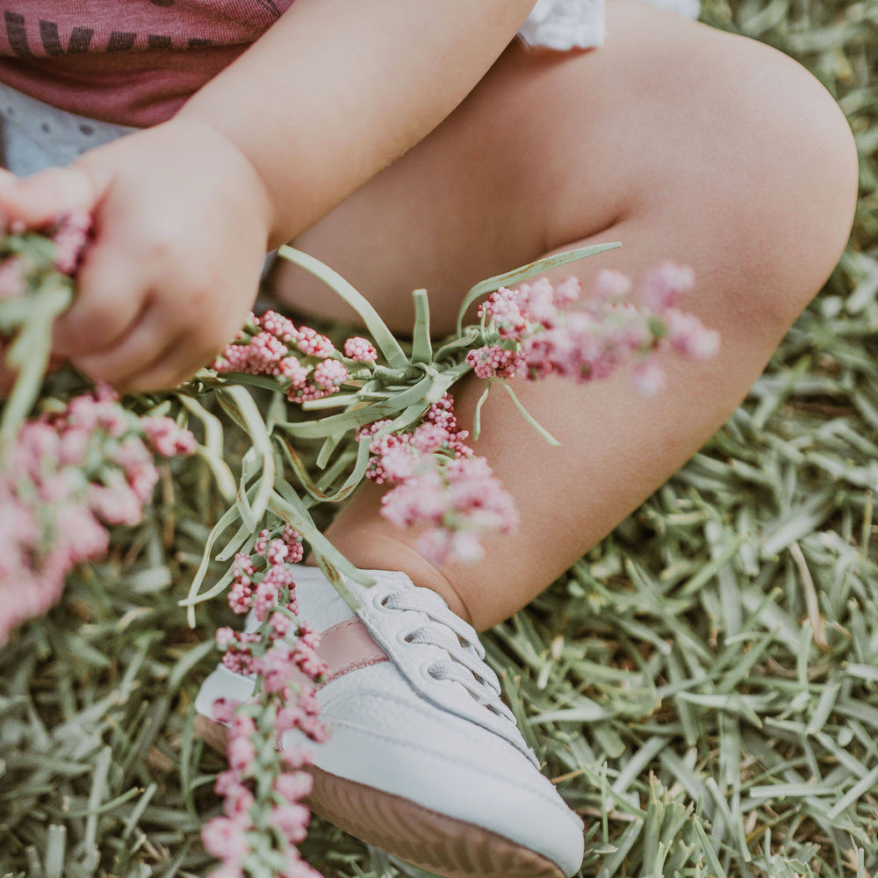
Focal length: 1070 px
Camera-wise, the green leaf at column 528, row 273 or the pink flower cluster at column 591, row 329, which is closer? Answer in JSON.
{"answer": "pink flower cluster"}
how far away is the green leaf at column 528, row 273 from the pink flower cluster at column 591, row 329
(Unit: millimeters) Answer in JSON.
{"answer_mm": 74}
Checking: how far is the spot at column 569, row 661 from my camera right now? (Unit: millimeters) Answer in JSON.
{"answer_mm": 487}
Check: the spot at column 783, row 269 nearer than 870mm to camera? Answer in JSON.
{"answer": true}
